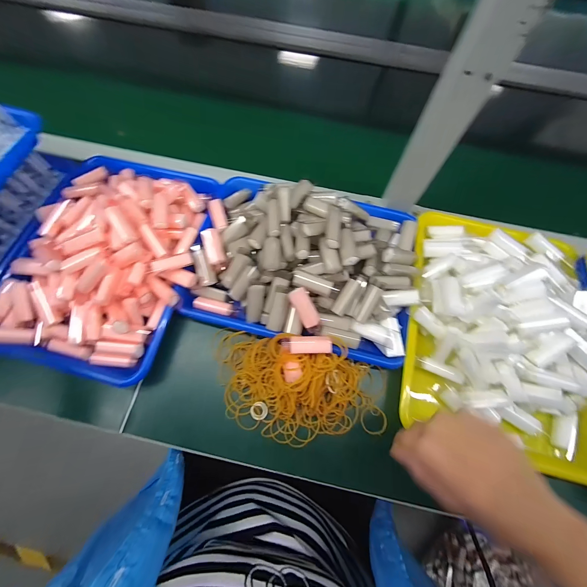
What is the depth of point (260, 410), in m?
0.337
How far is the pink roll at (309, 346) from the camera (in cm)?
33.4
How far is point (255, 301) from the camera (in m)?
0.353
